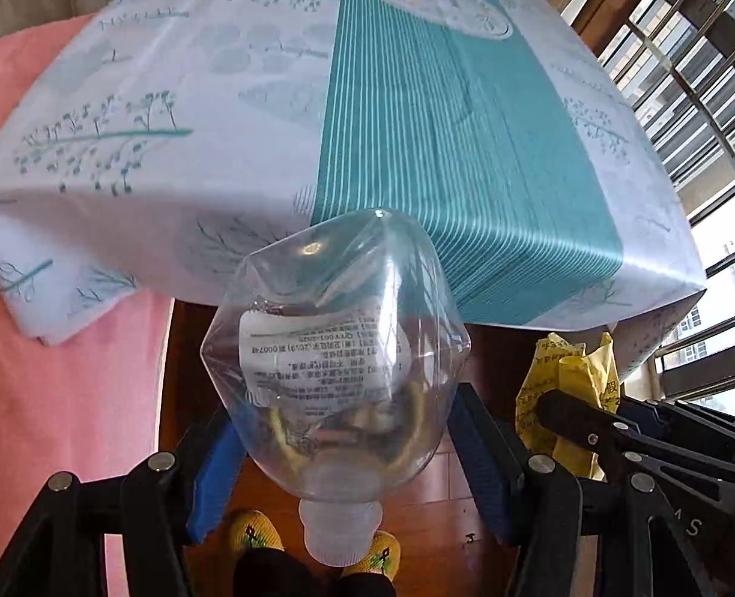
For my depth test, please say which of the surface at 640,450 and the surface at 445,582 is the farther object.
The surface at 445,582.

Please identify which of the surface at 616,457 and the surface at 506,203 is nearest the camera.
The surface at 616,457.

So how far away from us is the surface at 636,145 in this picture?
About 32.7 cm.

